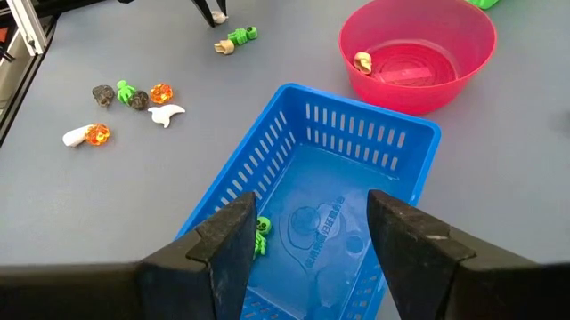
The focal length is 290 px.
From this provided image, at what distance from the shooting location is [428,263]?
6.8cm

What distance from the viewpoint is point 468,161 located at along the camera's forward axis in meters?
0.219

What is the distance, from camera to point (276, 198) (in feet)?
0.754

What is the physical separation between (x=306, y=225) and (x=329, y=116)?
0.269ft

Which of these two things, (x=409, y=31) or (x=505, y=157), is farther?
(x=409, y=31)

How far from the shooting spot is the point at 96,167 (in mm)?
286

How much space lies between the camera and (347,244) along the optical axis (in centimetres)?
20.2

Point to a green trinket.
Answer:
(259,239)

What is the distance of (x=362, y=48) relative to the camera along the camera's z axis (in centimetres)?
28.4

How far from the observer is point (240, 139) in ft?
0.890

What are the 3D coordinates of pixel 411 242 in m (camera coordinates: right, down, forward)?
(0.034, 0.022, 0.076)

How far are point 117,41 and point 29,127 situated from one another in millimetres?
157

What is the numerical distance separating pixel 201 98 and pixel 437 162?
23.4 centimetres

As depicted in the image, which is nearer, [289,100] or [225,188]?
[225,188]

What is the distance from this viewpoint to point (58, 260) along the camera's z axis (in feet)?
0.792

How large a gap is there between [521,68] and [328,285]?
0.830 ft

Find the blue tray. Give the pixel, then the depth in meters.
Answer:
[357,112], 0.197 meters

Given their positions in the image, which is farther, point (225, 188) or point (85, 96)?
point (85, 96)

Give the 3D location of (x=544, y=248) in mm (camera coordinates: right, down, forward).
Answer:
(165, 56, 180)
